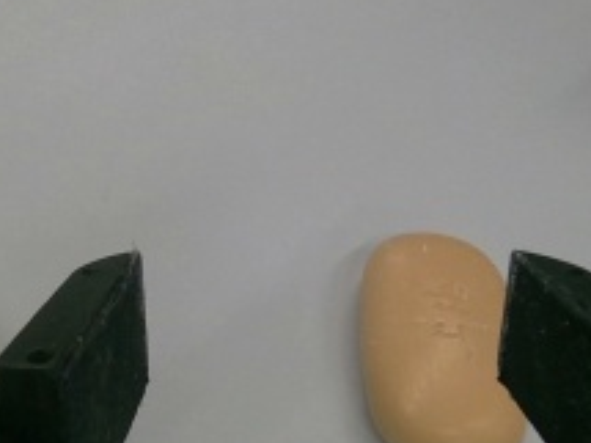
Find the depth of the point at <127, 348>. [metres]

0.088 m

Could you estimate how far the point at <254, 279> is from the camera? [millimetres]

237 mm

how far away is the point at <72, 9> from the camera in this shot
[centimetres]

34.4 cm

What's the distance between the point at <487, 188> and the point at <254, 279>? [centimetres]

12.4 cm

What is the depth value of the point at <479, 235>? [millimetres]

267 mm

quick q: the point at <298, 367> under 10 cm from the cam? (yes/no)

No

